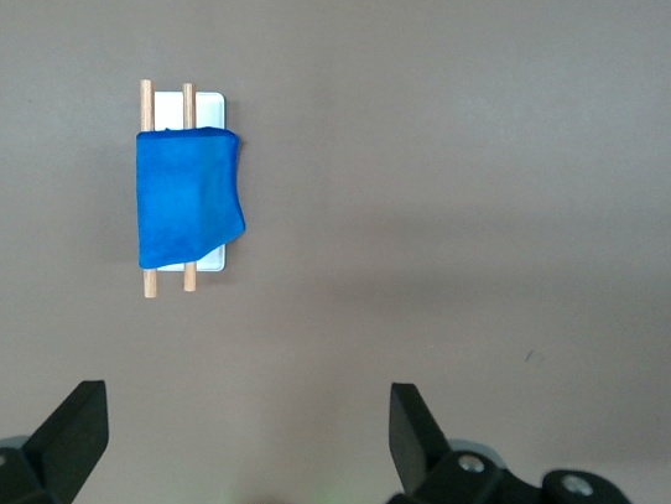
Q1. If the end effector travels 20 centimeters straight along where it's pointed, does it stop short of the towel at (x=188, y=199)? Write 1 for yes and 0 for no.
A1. 1

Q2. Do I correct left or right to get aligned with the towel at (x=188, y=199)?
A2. Left, that's it.

